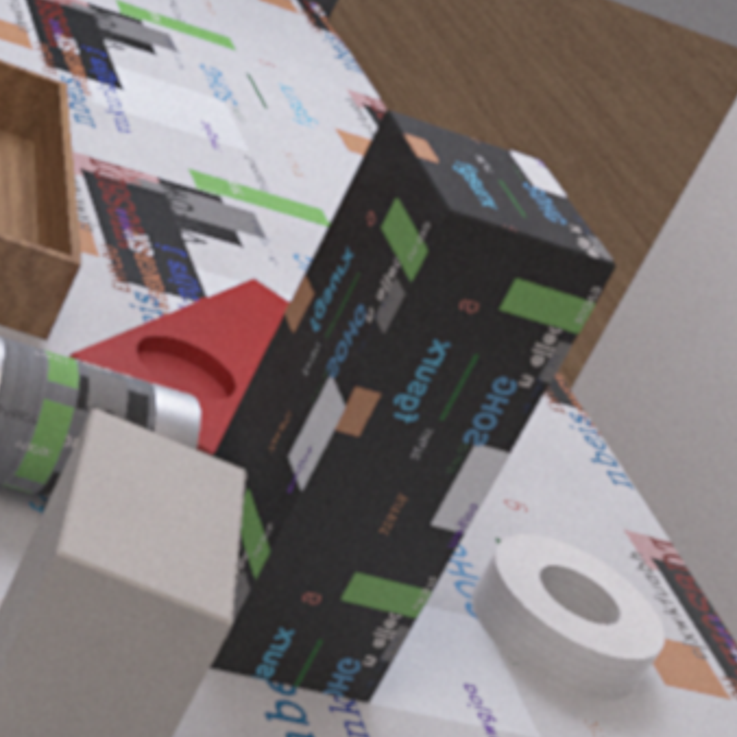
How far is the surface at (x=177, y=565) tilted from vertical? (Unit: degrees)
Roughly 90 deg
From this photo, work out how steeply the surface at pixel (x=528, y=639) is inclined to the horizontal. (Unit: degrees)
Roughly 90 deg
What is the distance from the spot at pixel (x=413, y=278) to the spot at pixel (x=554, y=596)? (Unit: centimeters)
Roughly 22.0 cm
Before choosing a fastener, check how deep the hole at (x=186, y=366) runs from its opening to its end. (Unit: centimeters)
Roughly 0.8 cm
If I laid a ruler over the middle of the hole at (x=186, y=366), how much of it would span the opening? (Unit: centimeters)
Roughly 4.1 cm
